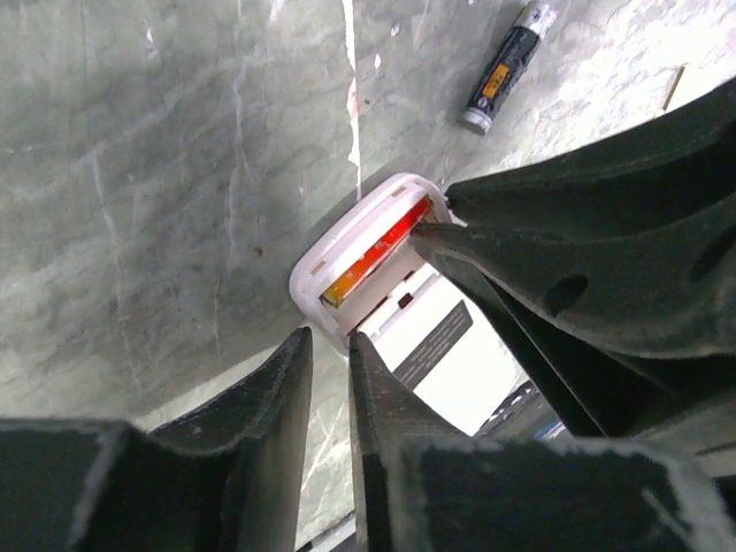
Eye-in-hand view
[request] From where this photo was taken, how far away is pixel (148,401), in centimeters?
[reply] It's about 13.2 cm away.
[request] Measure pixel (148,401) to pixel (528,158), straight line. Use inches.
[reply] It's about 6.2 in.
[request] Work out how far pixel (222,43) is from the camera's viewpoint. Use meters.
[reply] About 0.104 m.
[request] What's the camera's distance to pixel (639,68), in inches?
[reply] I'd estimate 8.6 in.
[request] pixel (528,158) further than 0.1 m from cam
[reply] Yes.
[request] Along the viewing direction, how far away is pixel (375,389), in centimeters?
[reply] Roughly 9.5 cm.
